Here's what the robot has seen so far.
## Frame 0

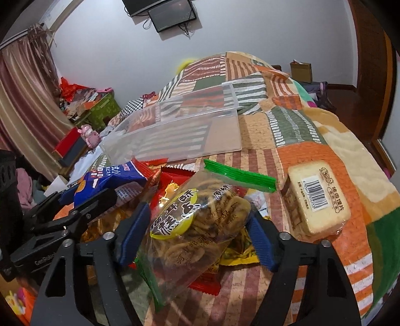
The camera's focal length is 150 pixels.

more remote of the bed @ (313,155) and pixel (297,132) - Pixel (297,132).
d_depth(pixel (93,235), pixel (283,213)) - 26mm.
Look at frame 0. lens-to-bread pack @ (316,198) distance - 103mm.
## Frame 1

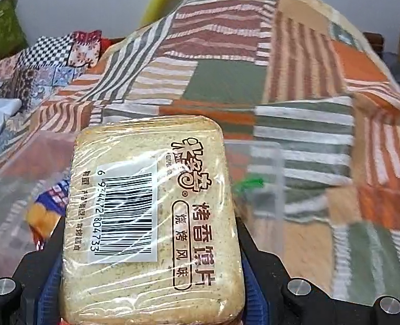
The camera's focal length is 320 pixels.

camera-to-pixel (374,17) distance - 1286mm.
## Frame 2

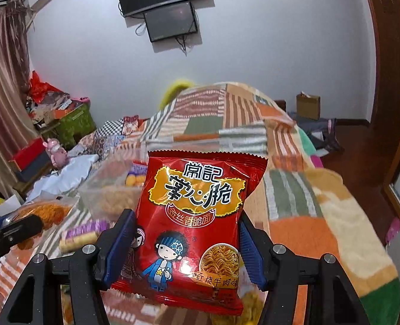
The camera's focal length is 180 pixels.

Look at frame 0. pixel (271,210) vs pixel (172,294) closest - Pixel (172,294).
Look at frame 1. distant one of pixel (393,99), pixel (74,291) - Pixel (393,99).
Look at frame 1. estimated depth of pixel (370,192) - 292mm.
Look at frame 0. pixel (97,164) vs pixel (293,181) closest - Pixel (293,181).
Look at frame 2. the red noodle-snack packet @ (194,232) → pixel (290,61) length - 1707mm.
